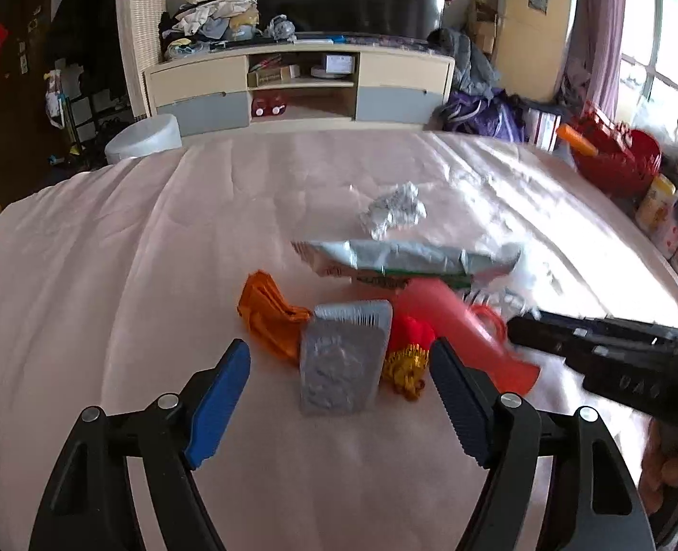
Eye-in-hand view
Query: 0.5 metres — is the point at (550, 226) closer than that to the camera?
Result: Yep.
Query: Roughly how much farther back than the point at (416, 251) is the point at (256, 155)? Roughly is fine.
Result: About 0.16 metres.
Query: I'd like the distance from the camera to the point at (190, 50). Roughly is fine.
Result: About 0.94 metres.
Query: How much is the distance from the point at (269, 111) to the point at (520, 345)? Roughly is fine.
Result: About 1.45 metres.
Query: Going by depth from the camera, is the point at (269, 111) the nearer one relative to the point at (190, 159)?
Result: Nope.
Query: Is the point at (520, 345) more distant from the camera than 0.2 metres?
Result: Nope.
